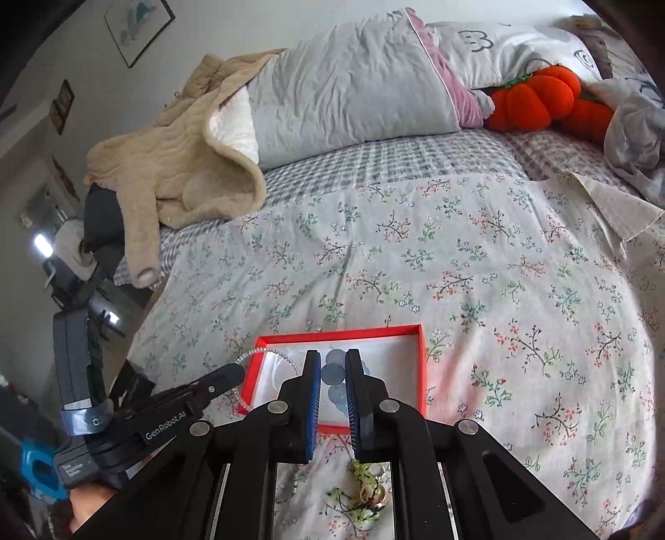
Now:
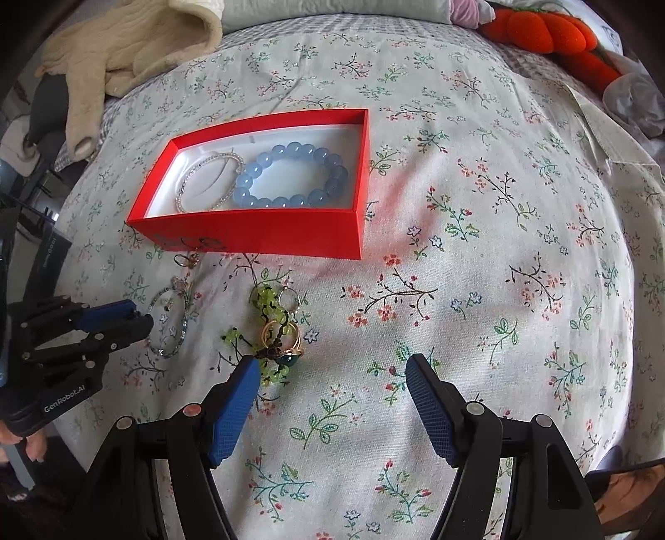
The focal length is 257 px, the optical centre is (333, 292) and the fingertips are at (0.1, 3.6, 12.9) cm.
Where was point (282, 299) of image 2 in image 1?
[372, 469]
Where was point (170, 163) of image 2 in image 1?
[263, 359]
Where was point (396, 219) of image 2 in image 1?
[449, 400]
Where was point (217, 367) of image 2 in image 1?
[325, 512]
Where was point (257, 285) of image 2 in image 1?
[352, 459]
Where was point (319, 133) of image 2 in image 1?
[386, 344]
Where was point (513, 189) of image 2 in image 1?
[539, 340]
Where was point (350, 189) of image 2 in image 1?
[415, 391]
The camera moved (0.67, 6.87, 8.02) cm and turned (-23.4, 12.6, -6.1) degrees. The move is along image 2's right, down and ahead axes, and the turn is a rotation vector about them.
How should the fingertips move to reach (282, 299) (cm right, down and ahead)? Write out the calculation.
Match in image 1: (372, 469)
Lens distortion: too large to triangulate
Depth: about 16.8 cm
Right of the camera = (x - centre x) * depth / focal length = (282 - 333) * 16.8 / 257 = -3.3 cm
Down from the camera = (y - centre y) * depth / focal length = (299 - 292) * 16.8 / 257 = 0.5 cm
From the fingertips = (right, down, depth) - fingertips = (-3.3, 0.5, 16.8) - (0.1, 3.6, 12.9) = (-3.4, -3.1, 3.9) cm
If I closed now, would that point be between the fingertips? no
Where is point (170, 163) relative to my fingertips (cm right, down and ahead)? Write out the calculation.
Match in image 1: (263, 359)
Lens distortion: too large to triangulate
Depth: about 17.6 cm
Right of the camera: about -14.8 cm
Down from the camera: about -11.7 cm
From the fingertips = (right, down, depth) - fingertips = (-14.8, -11.7, 17.6) - (0.1, 3.6, 12.9) = (-14.9, -15.3, 4.7) cm
If I closed now, would that point be between the fingertips? no
